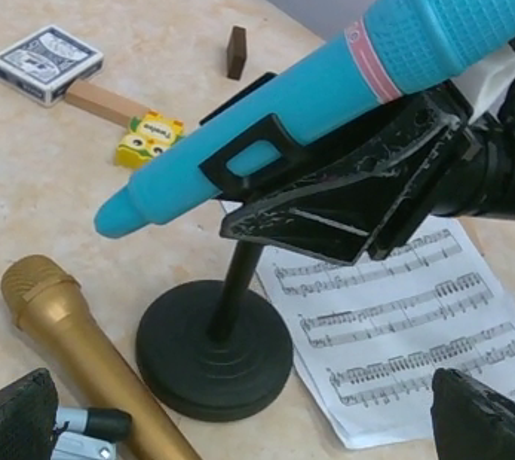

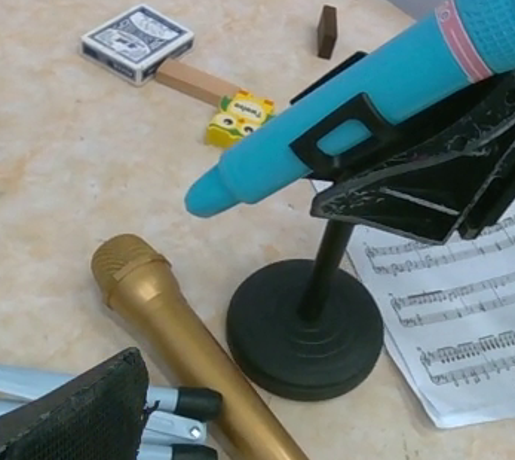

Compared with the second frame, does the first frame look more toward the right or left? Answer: Right.
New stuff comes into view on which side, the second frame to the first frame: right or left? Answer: Right.
